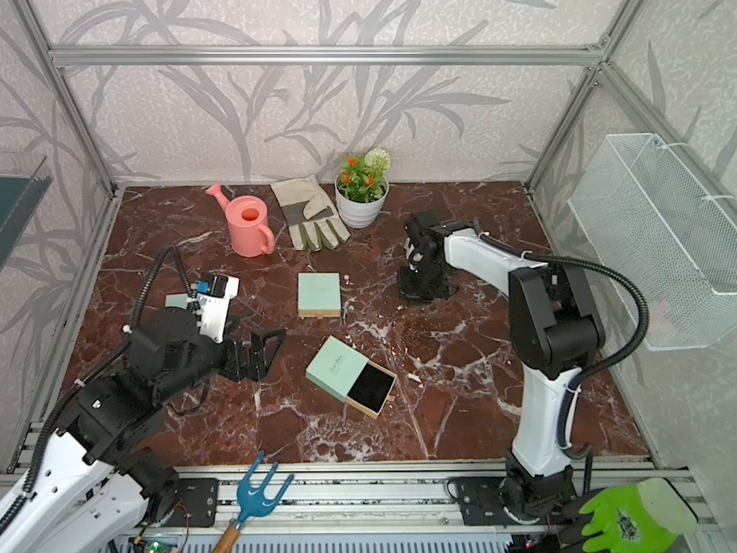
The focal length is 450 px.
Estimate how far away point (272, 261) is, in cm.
107.1
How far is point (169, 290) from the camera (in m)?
1.023
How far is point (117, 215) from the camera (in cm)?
118.0
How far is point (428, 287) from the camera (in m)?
0.869
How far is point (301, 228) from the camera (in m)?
1.123
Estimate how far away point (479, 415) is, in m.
0.850
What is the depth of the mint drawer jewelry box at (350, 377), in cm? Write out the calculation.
Real span ≈ 9.4 cm
Endpoints: (338, 398), (363, 356)
Span in the image = √((363 − 338)² + (398 − 356)²) = 49 px
Distance from the camera = focal length × real span ÷ span in the image = 450 × 9.4 ÷ 49 = 86.3 cm
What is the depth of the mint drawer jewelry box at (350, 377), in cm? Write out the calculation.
Real span ≈ 16.0 cm
Endpoints: (314, 355), (387, 399)
Span in the image = √((387 − 314)² + (399 − 355)²) = 85 px
Distance from the camera = focal length × real span ÷ span in the image = 450 × 16.0 ÷ 85 = 84.7 cm
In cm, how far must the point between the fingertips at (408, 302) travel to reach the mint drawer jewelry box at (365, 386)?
23.2
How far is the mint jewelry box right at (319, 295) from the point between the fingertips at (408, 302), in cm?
20.0
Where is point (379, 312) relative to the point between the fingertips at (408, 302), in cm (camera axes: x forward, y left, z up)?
-0.6, 6.6, -2.0
